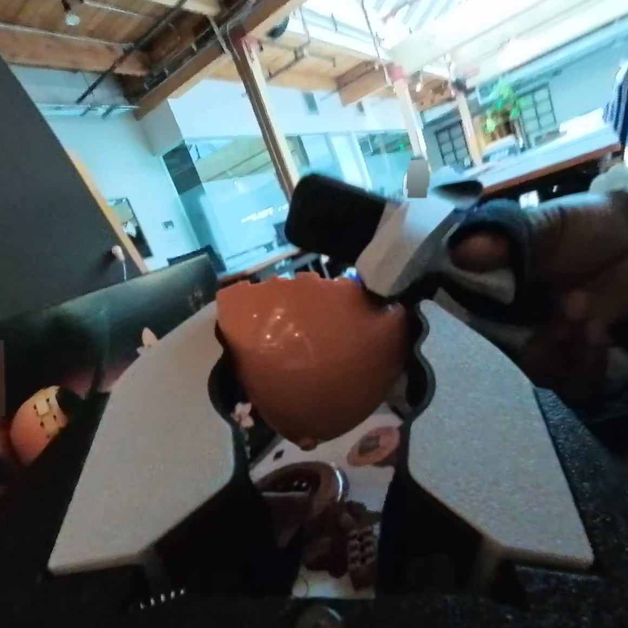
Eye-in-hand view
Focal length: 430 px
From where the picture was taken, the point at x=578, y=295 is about 7 inches away.
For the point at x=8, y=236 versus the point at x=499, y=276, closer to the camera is the point at x=499, y=276.
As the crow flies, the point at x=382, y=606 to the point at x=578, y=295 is 7 inches.
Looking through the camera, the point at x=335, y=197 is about 10 inches away.
